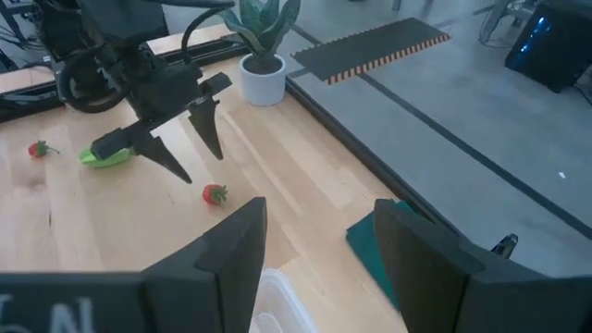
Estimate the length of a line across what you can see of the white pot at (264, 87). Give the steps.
Actual size ≈ 9.0 cm
Edge pixels: (241, 80), (285, 80)
Apparent size = 285 − 241 = 44 px
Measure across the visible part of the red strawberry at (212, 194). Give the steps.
Actual size ≈ 3.6 cm
Edge pixels: (203, 194), (226, 194)
Apparent size = 226 − 203 = 23 px
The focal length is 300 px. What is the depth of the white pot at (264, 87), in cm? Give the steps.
Distance from the camera = focal length × actual size / apparent size = 300 × 9.0 / 44 = 61.4 cm
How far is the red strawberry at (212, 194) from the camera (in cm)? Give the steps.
Distance from the camera = focal length × actual size / apparent size = 300 × 3.6 / 23 = 47.0 cm
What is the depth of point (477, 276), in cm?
5.8
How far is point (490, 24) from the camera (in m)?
2.788
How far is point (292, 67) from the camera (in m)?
2.412
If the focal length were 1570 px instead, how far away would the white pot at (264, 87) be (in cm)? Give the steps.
Distance from the camera = focal length × actual size / apparent size = 1570 × 9.0 / 44 = 321.1 cm
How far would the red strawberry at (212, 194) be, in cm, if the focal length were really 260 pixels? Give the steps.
Distance from the camera = focal length × actual size / apparent size = 260 × 3.6 / 23 = 40.7 cm
